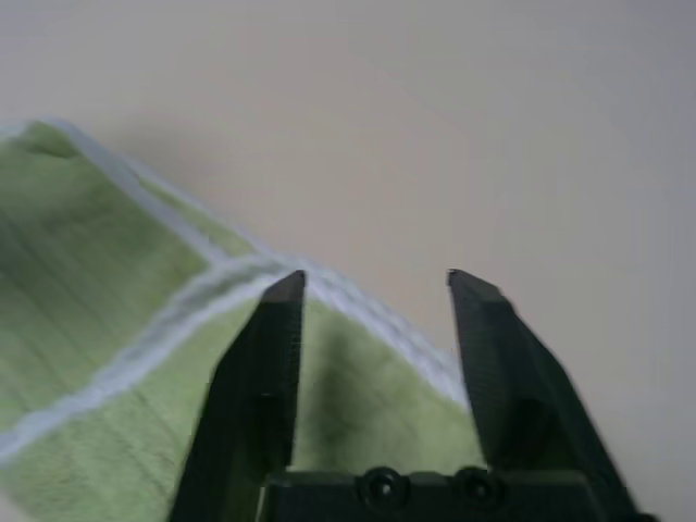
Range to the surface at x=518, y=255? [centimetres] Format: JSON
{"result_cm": 18.8}
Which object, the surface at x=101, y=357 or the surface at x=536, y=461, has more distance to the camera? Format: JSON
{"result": "surface at x=101, y=357"}
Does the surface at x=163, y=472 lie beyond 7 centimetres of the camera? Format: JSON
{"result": true}
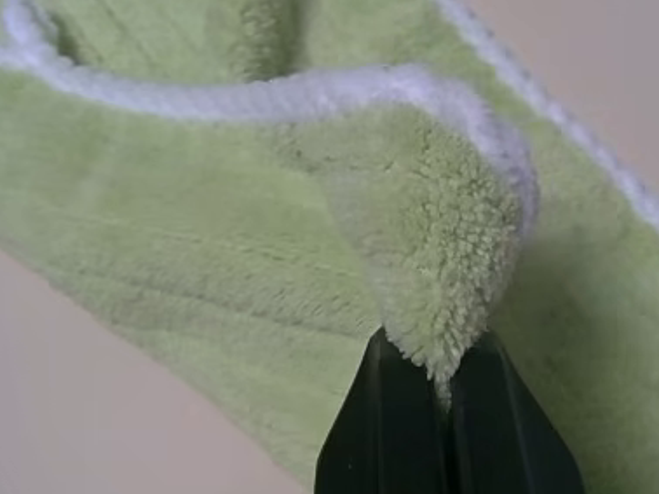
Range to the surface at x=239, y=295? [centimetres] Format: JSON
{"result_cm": 17.5}
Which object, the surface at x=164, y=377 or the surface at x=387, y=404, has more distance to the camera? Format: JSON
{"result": "surface at x=164, y=377"}
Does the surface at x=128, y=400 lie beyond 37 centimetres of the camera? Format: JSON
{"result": false}
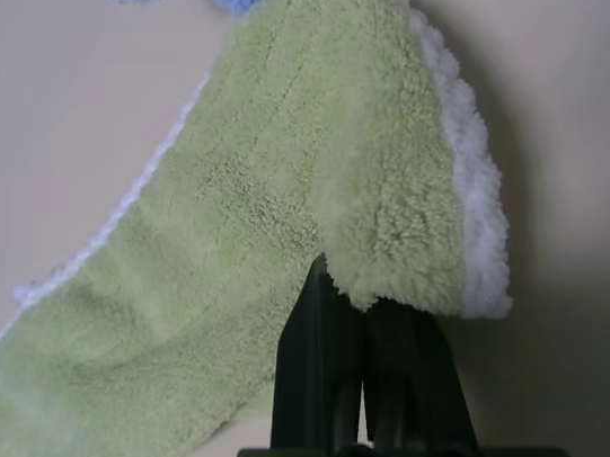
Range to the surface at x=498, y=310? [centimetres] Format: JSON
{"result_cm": 10.3}
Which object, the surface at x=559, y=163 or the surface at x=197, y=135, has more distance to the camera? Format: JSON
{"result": "surface at x=197, y=135"}
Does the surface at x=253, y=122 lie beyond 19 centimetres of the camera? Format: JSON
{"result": false}
